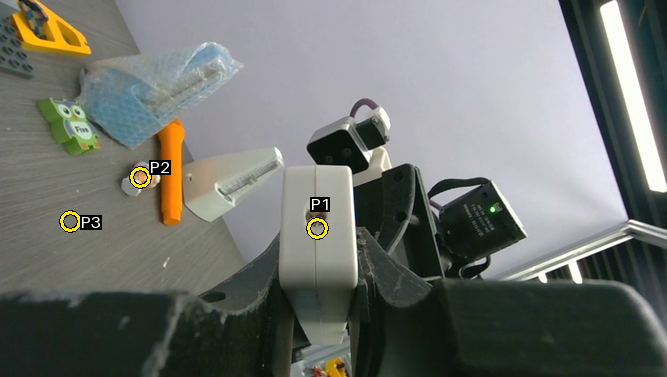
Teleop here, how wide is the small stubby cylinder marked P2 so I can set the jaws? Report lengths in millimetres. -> The small stubby cylinder marked P2 is roughly 58 mm across.
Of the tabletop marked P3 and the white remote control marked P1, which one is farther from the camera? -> Between the white remote control marked P1 and the tabletop marked P3, the greater distance from the camera belongs to the tabletop.
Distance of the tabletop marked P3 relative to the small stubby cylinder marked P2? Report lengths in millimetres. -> The 3D distance between the small stubby cylinder marked P2 and the tabletop marked P3 comes to 129 mm.
